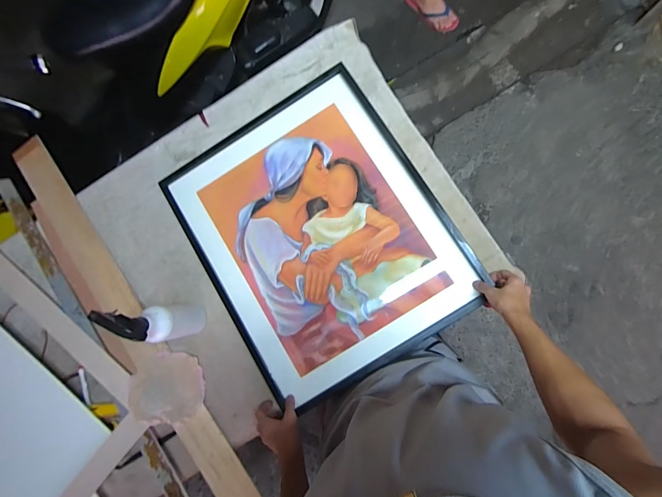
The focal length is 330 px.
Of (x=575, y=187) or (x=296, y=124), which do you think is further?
(x=575, y=187)

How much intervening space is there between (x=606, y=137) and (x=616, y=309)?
733 mm

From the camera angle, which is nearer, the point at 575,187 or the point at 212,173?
the point at 212,173

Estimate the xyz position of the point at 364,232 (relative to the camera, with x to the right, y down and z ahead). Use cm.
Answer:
(7.4, -3.5, 72.8)

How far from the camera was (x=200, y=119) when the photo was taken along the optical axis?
2.656ft

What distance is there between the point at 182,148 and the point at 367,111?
45.0cm

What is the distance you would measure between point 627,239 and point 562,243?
0.856 ft

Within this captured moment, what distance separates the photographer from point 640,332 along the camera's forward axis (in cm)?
130.4

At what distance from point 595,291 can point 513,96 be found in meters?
0.918

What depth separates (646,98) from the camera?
145.7cm

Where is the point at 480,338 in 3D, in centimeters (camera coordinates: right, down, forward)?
(62.9, 37.7, 138.8)

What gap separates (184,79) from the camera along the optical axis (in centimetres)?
111.3

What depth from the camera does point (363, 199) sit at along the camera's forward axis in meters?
0.745

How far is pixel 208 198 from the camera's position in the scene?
782mm

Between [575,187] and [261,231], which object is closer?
[261,231]

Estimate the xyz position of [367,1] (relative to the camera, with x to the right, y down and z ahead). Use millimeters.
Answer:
(174, -1187, 1593)

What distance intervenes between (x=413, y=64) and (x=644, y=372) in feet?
5.281

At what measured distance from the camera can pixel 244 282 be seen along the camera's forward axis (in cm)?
74.7

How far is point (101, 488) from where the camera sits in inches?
27.30

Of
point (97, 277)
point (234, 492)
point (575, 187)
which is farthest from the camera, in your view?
point (575, 187)

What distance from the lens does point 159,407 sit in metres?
0.704

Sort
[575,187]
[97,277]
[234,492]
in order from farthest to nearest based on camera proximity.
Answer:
[575,187], [97,277], [234,492]

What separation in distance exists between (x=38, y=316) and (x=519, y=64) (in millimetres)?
2008
